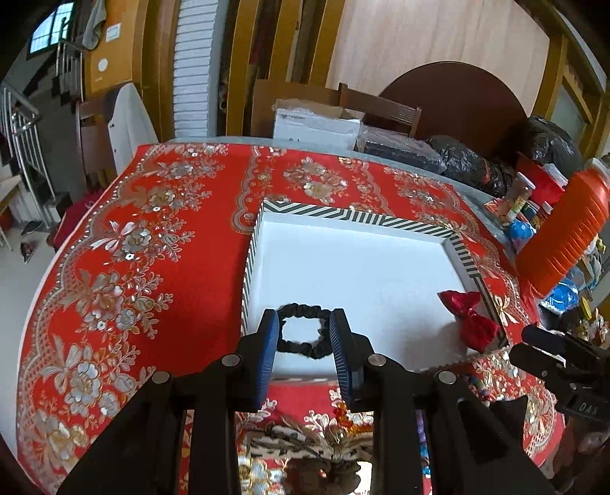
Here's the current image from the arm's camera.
[request] Let me know the depth of the surface at x=134, y=276. I need it in cm.
[reply] 23.0
[request] Say the depth of the surface at x=334, y=331. I need it in cm.
[reply] 10.4
[request] The surface at x=434, y=146 is how far from the camera? I need it in cm.
[reply] 73.6
[request] Check whether the distance from the camera to the surface at x=346, y=67 exceeds 55 cm. Reply YES or NO.
[reply] YES.
[request] Could you estimate how far the surface at x=230, y=226 is from the camera? I need it in cm.
[reply] 31.7
[request] Checking: how far is the surface at x=397, y=192 from my camera right now? I need it in cm.
[reply] 48.3
